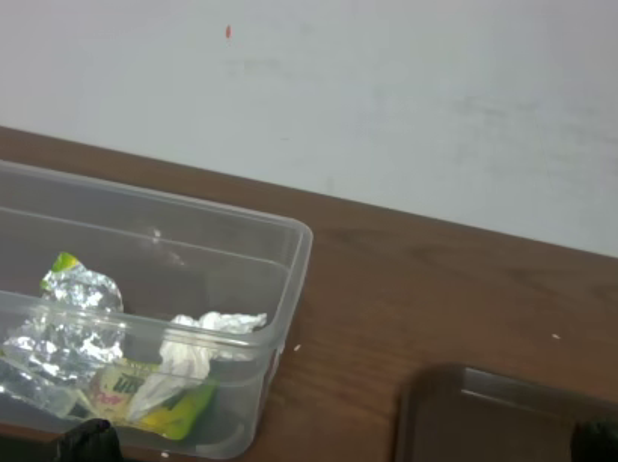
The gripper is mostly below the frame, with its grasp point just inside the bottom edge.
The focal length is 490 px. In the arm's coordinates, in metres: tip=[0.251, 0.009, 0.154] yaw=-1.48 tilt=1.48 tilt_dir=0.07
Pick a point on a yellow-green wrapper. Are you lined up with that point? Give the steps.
Yellow-green wrapper: pixel (160, 399)
Spot straight below the gripper: below the image
Offset right in the image: about -0.073 m
Offset up in the image: about 0.126 m
Image right, in the arm's axes = (cos(yaw), sin(yaw)) = (cos(-1.48), sin(-1.48)) = (0.091, -0.996)
Image up, in the arm's axes = (-sin(yaw), cos(yaw)) = (0.996, 0.091)
Move = offset right * image right + offset up * image up = -0.073 * (0.091, -0.996) + 0.126 * (0.996, 0.091) = (0.119, 0.084) m
Target = tip + move = (0.251, 0.009) + (0.119, 0.084) = (0.370, 0.093) m
Length of the move = sqrt(0.119^2 + 0.084^2) = 0.146 m
Lined up (within 0.02 m)? 0.146 >= 0.02, so no
